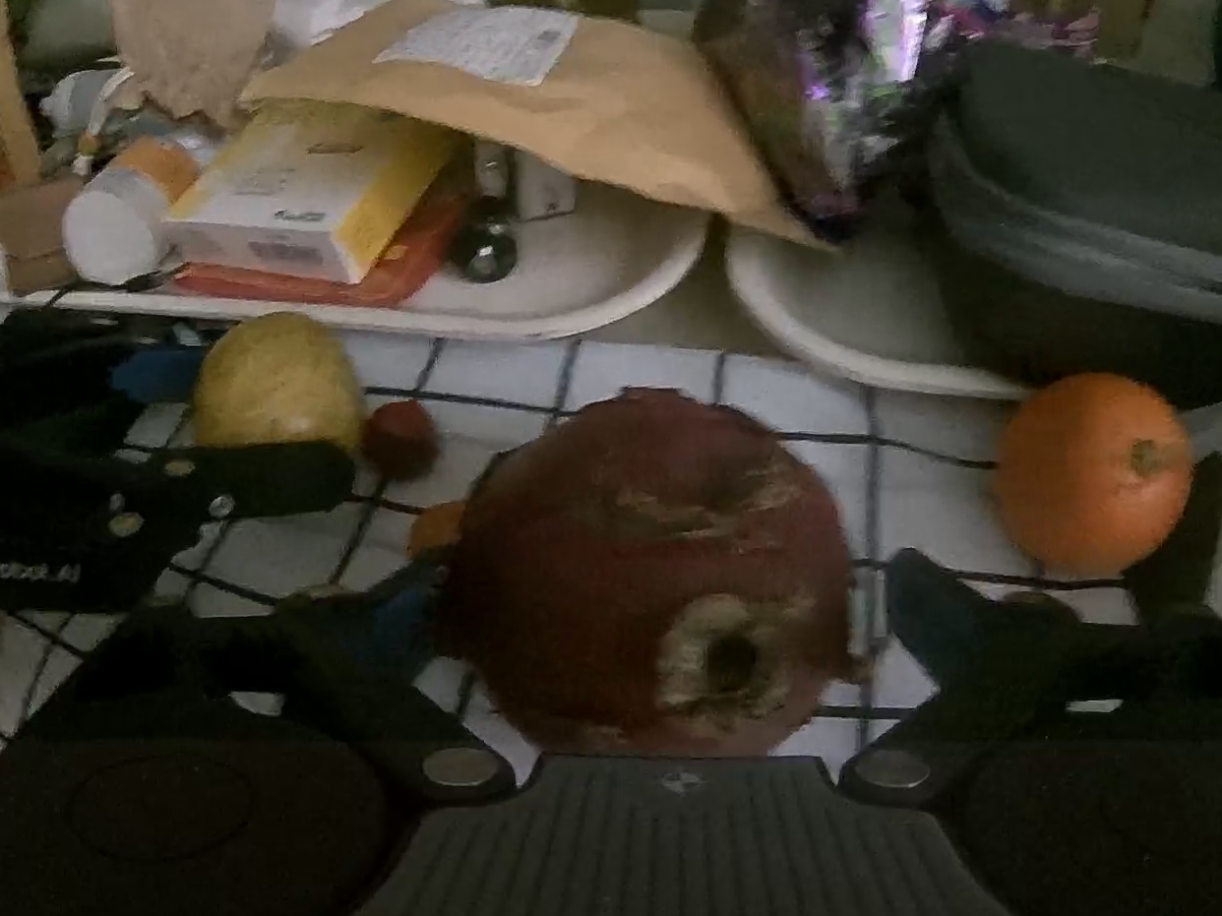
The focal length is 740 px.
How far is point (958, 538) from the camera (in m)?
0.178
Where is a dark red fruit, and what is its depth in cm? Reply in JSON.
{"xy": [653, 570], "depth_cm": 10.4}
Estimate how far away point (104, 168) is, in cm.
24.4
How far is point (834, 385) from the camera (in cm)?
21.5
